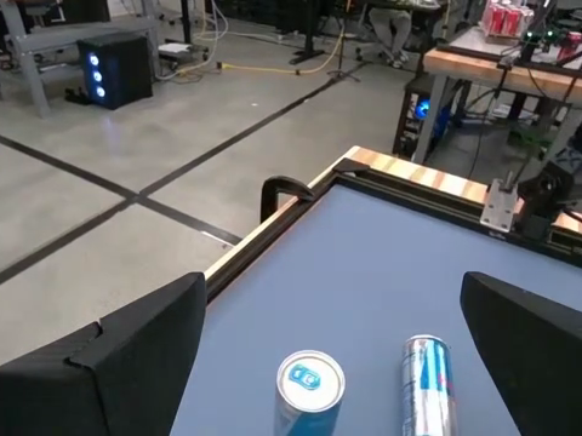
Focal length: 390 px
Q: Is the point at column 50, row 96 at less than 200 centimetres from the camera? Reply YES or NO.
A: NO
Q: Which one is closer to the lens, the point at column 193, row 131 or the point at column 575, row 213, in this image? Answer in a sentence.
A: The point at column 575, row 213 is closest.
Q: So how far away from us is the point at column 46, row 90 in this picture? Tell me briefly.
A: Estimated at 335.3 centimetres.
Q: How far does the point at column 505, row 303 lie from the point of view of this shot? Tell me briefly.
A: Roughly 8.6 centimetres from the viewpoint.
Q: Determine whether the point at column 545, row 304 is positioned at a distance of less than 10 centimetres from the camera. Reply YES or NO.
A: YES
Q: If you measured straight from the point at column 505, row 303 to the point at column 50, row 96 with a ruler, what would you get? Tell me briefly.
A: About 388.4 centimetres.
